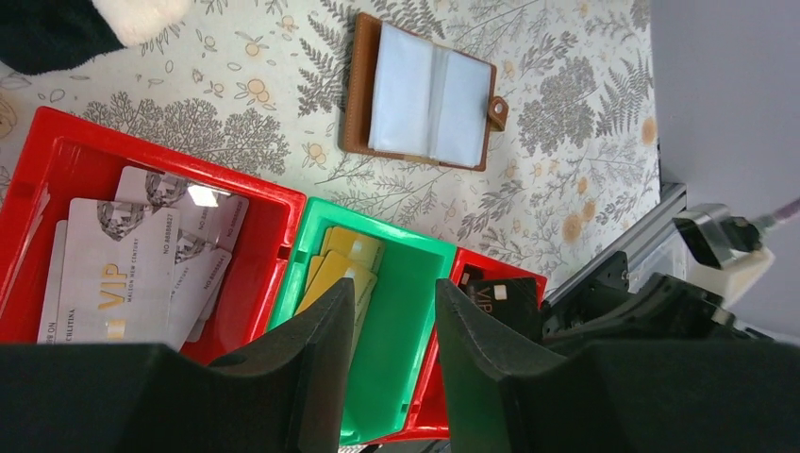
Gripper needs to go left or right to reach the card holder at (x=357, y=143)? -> left
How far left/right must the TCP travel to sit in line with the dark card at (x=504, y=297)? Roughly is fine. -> 8 centimetres right
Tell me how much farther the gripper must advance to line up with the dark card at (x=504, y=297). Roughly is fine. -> 8 centimetres
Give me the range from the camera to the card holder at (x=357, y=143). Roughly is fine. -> 32 centimetres
